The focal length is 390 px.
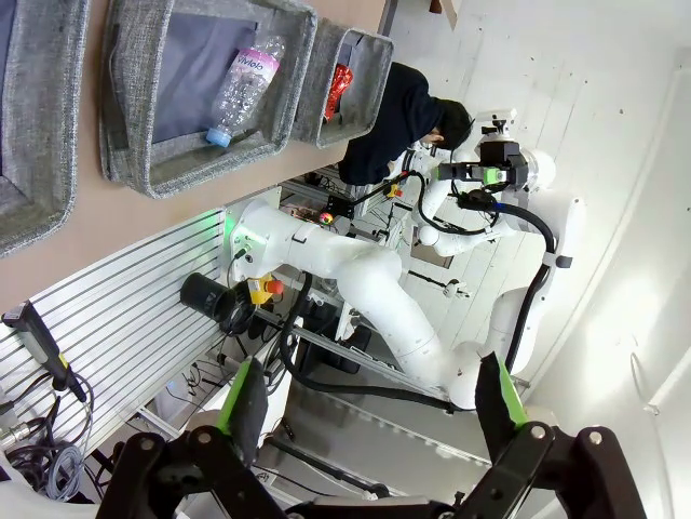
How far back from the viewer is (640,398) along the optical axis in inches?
69.76

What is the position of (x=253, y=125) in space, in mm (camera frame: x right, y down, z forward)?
(-145, -211, 554)

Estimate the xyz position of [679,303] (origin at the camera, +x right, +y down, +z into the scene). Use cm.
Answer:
(198.0, 22.3, 173.4)

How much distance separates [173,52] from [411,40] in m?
3.47

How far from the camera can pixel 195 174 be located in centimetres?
40.8

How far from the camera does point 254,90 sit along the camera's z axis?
18.21 inches

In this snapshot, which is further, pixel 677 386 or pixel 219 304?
pixel 677 386

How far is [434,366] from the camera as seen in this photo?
0.85 m

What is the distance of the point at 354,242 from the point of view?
2.931 feet

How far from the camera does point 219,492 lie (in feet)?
0.25

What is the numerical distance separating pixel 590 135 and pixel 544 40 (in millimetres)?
925

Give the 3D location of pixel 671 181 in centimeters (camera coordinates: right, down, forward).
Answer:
(244.9, -64.5, 220.2)

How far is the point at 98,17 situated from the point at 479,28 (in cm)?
353.7

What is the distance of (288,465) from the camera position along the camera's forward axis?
3228 mm

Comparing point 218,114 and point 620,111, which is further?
point 620,111

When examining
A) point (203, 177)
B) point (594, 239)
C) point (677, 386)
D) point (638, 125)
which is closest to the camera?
point (203, 177)

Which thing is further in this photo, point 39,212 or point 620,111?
point 620,111

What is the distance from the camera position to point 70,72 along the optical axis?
0.21 metres

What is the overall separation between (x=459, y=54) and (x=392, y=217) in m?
1.78

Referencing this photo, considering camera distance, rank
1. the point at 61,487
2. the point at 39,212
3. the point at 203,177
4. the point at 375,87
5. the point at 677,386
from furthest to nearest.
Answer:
the point at 677,386 > the point at 375,87 > the point at 61,487 > the point at 203,177 > the point at 39,212

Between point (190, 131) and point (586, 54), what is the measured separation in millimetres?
3530

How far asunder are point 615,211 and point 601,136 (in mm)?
680

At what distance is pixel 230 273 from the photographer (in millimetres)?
962
